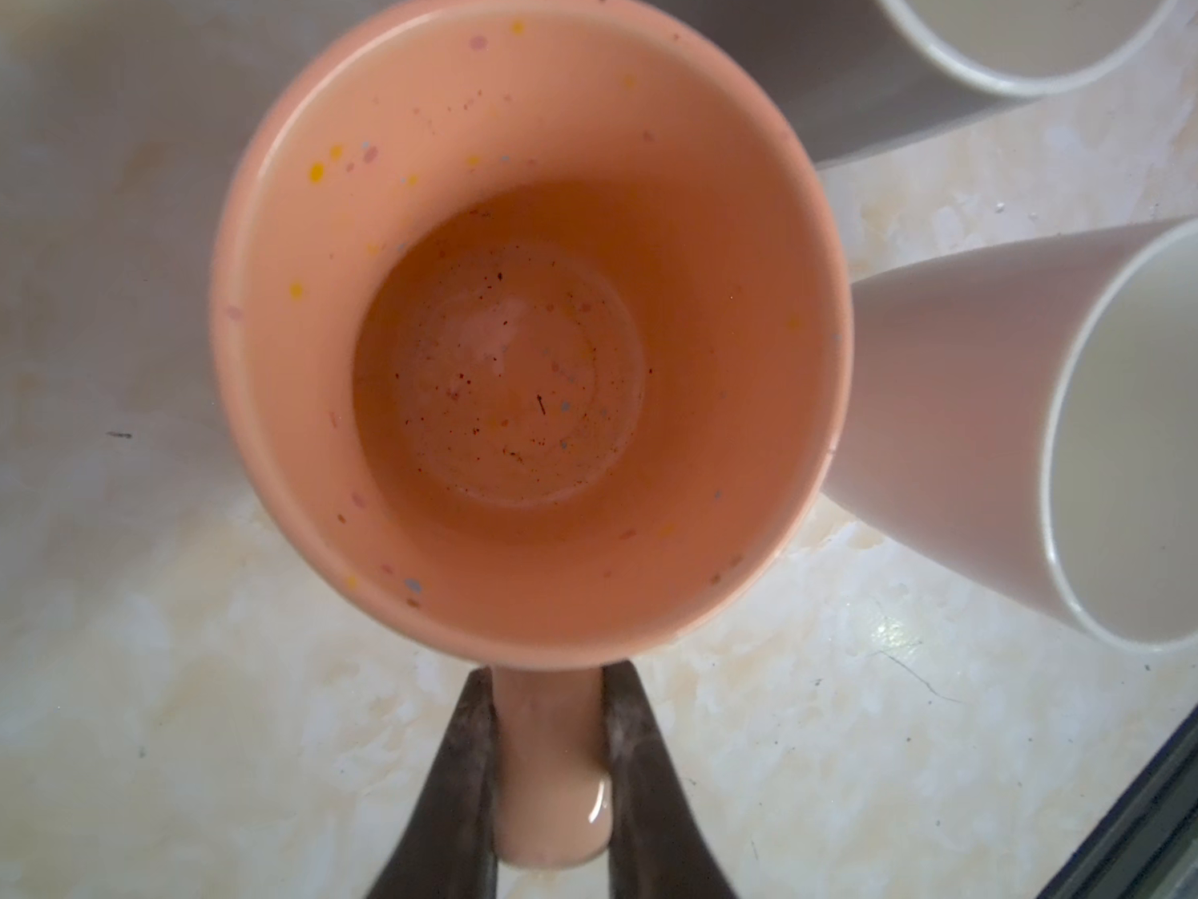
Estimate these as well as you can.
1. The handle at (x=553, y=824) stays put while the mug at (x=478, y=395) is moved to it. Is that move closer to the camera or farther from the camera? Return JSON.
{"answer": "closer"}
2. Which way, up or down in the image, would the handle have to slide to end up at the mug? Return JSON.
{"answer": "up"}
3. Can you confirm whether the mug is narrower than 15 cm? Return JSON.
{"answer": true}
